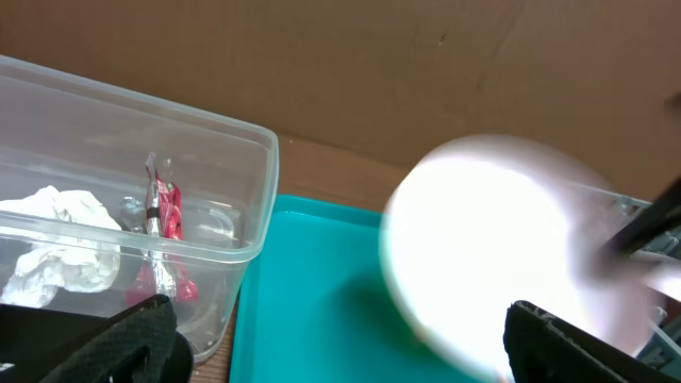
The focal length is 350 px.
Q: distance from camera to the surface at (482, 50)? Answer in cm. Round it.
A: 56
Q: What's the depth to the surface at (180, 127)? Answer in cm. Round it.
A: 32
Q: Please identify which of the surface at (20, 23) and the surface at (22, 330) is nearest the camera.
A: surface at (22, 330)
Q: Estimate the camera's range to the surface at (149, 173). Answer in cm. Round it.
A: 31
